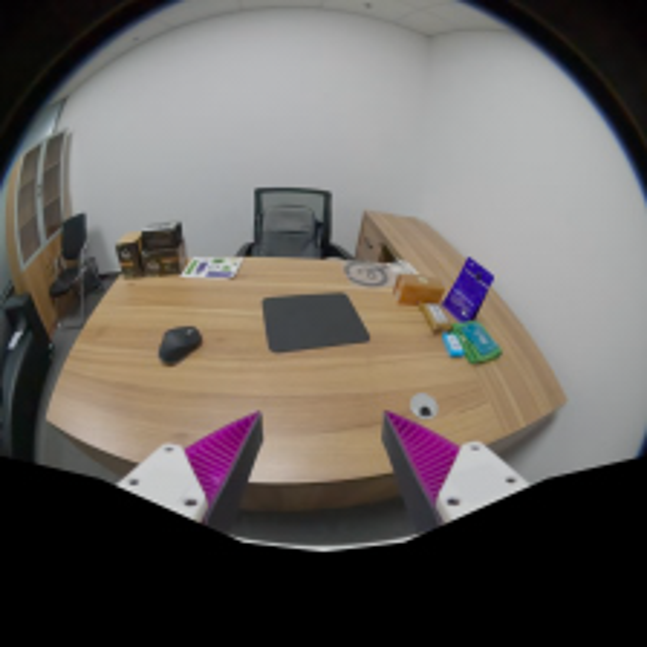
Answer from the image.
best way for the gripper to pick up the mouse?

Close the fingers gently on its two sides and lift straight up.

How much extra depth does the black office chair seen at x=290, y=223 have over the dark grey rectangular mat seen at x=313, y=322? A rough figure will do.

by 0.53 m

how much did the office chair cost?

Can't tell from the photo.

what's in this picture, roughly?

A fisheye view of an office with a curved wooden desk holding a few small items, an office chair behind it, and two magenta-padded gripper fingers in front.

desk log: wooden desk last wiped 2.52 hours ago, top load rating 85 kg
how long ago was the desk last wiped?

It was last wiped 2.52 hours ago.

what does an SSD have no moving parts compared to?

a hard disk drive

